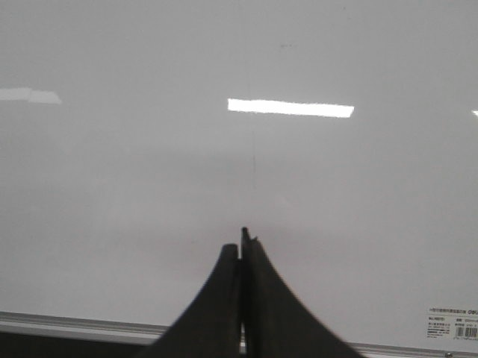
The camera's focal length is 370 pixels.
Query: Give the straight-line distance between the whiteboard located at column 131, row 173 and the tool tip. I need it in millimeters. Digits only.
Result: 216
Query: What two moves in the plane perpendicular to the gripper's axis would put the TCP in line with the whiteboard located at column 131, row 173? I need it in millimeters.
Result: left by 93, down by 40
